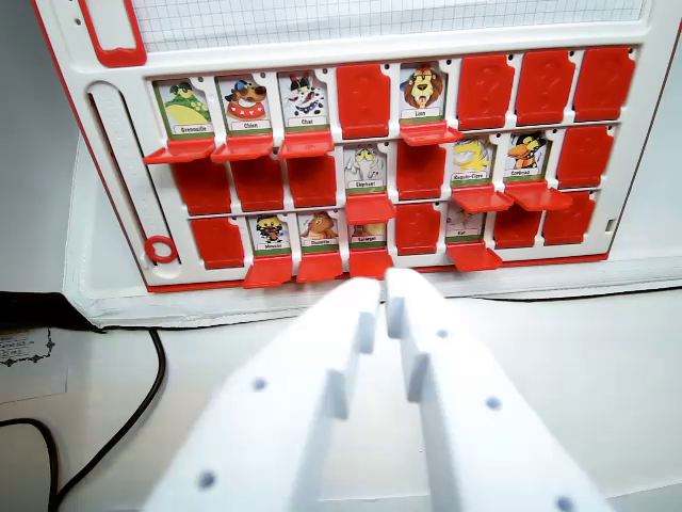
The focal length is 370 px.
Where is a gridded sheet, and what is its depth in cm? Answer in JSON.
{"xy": [385, 19], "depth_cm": 18.2}
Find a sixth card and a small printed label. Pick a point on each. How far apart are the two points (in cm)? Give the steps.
Sixth card: at (464, 223), depth ≈ 24.6 cm
Small printed label: at (23, 351), depth ≈ 26.1 cm
Gap across the image ≈ 32.0 cm
Depth gap = 26.1 - 24.6 = 1.5 cm
Total distance = √(gap across the image² + depth gap²) = √(32.0² + 1.5²) = 32.0 cm
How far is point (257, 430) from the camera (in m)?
0.06
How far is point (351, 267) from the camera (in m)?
0.24
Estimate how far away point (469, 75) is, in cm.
19.4
